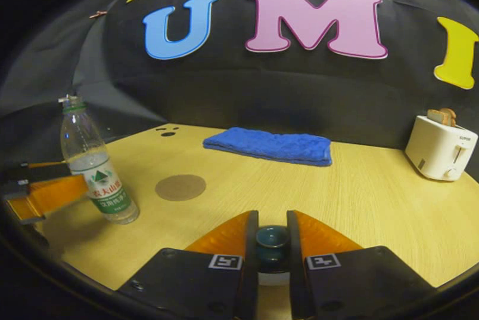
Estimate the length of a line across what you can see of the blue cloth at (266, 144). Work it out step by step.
True size ≈ 33.7 cm
Opposite edges: (207, 138), (329, 152)
Size in pixels = √((329 - 207)² + (152 - 138)²) = 123 px
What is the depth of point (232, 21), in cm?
42.5
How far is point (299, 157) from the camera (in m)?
0.462
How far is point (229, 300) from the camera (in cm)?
4.7
